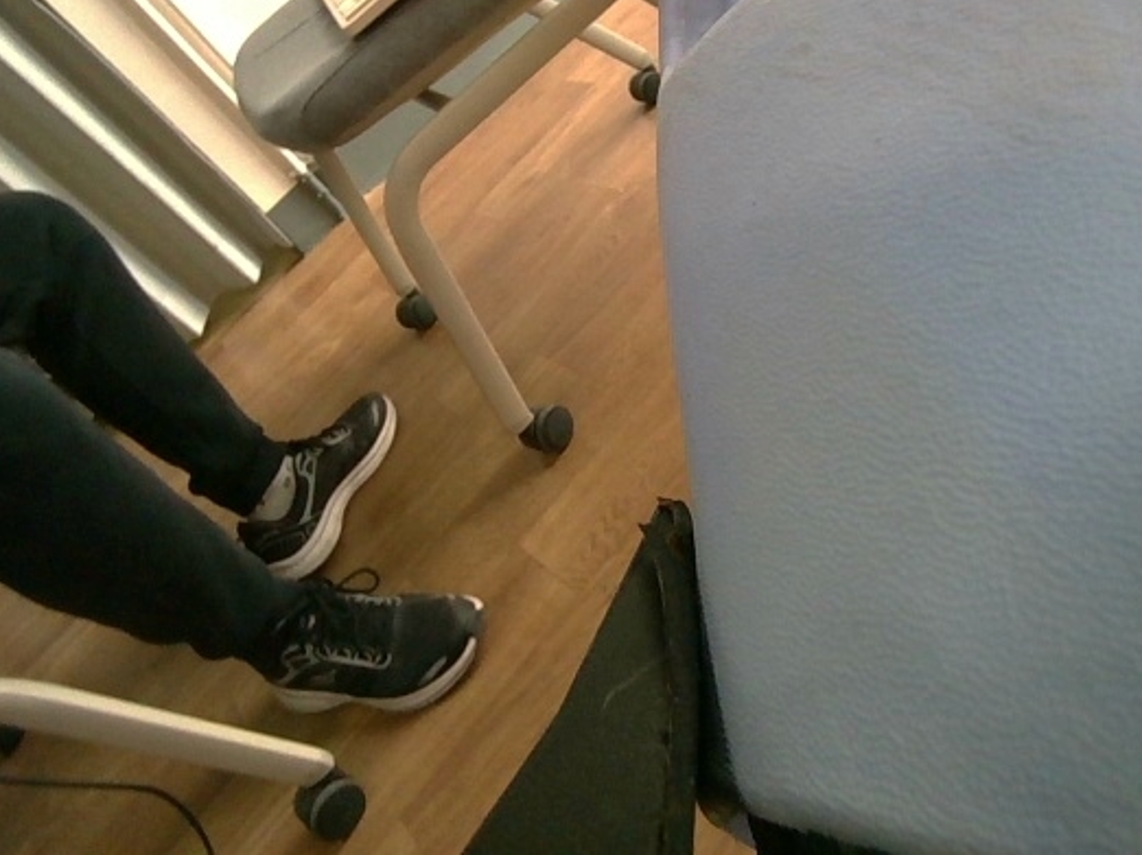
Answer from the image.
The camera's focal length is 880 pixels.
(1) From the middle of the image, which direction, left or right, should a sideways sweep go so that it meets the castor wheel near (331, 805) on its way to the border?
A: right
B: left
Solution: B
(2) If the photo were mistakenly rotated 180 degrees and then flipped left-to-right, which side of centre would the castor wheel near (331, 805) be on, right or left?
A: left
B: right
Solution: A
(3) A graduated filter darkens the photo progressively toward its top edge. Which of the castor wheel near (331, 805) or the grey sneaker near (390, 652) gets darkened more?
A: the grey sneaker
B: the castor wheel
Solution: A
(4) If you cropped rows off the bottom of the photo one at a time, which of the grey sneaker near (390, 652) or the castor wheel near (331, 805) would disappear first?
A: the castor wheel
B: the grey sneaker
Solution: A
